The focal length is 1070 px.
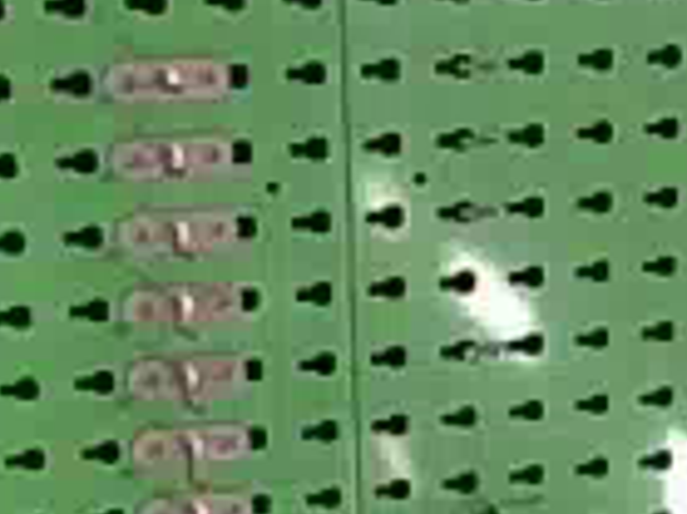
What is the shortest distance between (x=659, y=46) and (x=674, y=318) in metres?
0.195

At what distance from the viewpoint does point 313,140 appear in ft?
2.359

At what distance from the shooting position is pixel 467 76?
0.705 m

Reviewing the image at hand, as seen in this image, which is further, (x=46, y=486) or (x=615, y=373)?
(x=615, y=373)

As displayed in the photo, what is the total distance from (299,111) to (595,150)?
206 mm

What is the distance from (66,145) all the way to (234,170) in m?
0.107

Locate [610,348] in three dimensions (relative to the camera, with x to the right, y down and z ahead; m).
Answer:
(0.190, 0.064, 0.767)

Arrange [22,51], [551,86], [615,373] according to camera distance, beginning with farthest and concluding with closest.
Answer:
1. [615,373]
2. [551,86]
3. [22,51]

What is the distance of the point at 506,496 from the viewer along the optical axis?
2.571 feet

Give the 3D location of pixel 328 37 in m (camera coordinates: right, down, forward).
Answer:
(-0.009, -0.143, 0.680)

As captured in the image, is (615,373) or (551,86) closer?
(551,86)

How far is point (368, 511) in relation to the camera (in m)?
0.768

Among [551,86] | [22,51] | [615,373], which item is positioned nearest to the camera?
[22,51]

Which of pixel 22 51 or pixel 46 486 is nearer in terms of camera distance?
pixel 22 51

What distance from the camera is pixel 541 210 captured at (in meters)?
0.743

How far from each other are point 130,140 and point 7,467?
233 millimetres

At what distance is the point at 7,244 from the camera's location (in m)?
0.708

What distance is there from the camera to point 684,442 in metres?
0.796

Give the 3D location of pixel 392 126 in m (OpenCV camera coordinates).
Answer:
(0.033, -0.087, 0.700)

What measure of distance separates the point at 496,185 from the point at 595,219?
0.076 meters

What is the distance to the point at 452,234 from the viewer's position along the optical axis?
72.7cm

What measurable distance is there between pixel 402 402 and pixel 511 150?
19.0 centimetres

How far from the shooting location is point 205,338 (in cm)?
71.8
